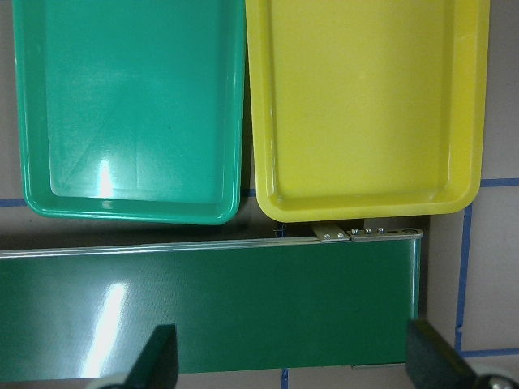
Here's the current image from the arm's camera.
Is the green tray near (x=130, y=84) rightward of where the gripper currently is? Return a boolean. -> False
Give me the range from the camera to the green tray near (x=130, y=84). -> 439 millimeters
